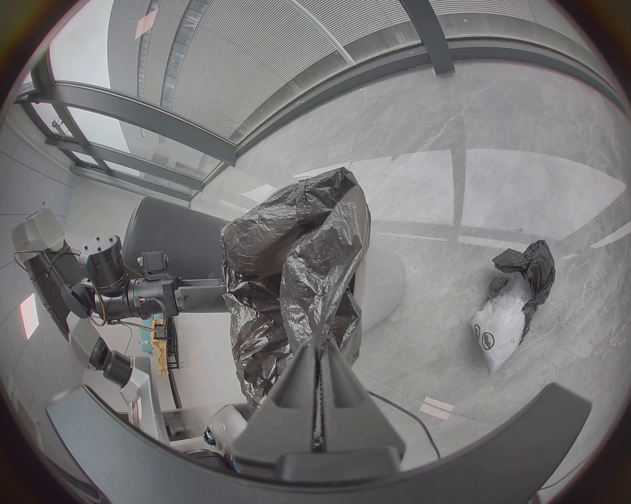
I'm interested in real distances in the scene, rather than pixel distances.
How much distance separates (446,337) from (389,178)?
0.357 m

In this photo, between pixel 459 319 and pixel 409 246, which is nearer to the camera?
pixel 459 319

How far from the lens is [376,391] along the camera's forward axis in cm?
28.7

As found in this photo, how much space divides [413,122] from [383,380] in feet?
2.028

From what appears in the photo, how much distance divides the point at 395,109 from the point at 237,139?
1.229m

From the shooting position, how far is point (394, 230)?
0.341 meters

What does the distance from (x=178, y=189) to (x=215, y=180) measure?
200.6 centimetres

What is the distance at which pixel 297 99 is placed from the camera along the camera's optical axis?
0.682 m

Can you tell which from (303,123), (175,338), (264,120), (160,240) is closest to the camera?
(160,240)

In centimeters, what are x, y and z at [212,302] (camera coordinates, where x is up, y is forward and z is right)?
(-6.9, 20.7, -14.0)

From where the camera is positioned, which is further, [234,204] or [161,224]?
[234,204]

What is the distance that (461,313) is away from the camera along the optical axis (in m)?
0.227

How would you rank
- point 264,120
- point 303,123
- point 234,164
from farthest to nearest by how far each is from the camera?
1. point 234,164
2. point 264,120
3. point 303,123

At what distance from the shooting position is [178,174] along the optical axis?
1962 mm

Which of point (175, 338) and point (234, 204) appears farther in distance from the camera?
point (175, 338)

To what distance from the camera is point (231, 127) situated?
98.7cm

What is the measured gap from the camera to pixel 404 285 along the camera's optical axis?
313 mm

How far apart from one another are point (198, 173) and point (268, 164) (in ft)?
6.184

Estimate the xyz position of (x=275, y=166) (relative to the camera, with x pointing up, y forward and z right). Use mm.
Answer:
(409, 749, -183)

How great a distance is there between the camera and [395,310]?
12.12 inches

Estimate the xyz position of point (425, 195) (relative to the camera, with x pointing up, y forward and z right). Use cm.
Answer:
(11.9, 30.6, 23.1)

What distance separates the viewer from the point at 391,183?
0.363 meters

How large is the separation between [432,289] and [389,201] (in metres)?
0.209
